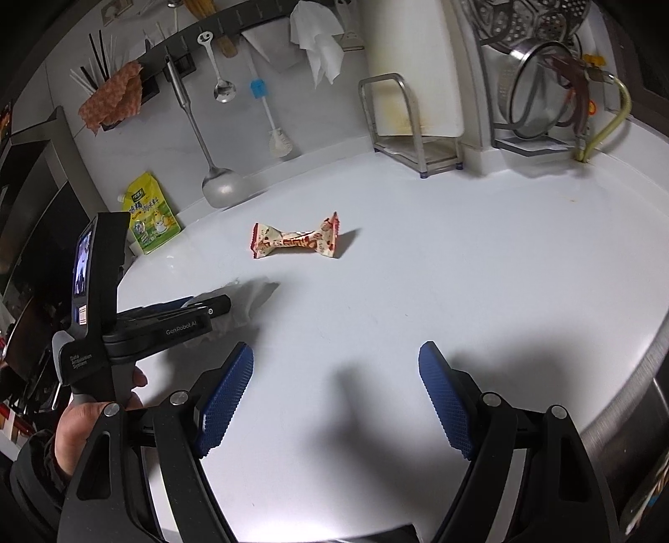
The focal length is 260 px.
what is distance between the surface at (503, 114) and the surface at (402, 450)
A rough figure will do.
Answer:
405 mm
Locate a tissue with one point.
Answer:
(251, 297)
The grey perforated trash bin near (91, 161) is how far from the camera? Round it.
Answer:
not visible
